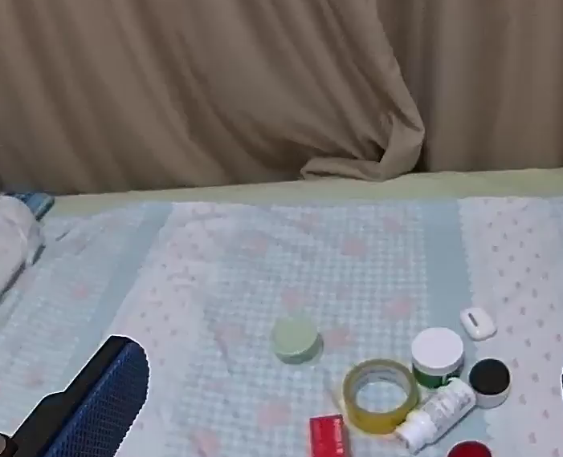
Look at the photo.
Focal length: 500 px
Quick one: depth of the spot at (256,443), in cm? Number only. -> 66.7
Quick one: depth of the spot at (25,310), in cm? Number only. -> 97.1
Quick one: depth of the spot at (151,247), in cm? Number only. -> 109.8
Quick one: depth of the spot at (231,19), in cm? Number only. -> 86.3
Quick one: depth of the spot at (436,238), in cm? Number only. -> 96.9
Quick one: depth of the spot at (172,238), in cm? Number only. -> 110.9
